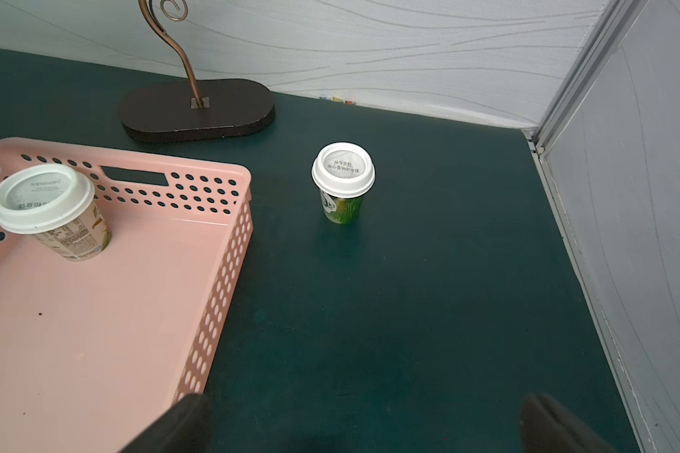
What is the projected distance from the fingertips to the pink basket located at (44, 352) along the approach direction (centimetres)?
15.2
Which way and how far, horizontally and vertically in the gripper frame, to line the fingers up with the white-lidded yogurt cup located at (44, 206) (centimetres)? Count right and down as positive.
[-28.3, 2.2]
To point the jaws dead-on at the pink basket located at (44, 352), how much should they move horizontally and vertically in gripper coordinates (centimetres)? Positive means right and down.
[-28.9, 13.6]
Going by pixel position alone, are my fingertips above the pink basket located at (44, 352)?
no
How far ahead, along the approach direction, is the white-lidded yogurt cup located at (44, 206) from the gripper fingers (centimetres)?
20.0
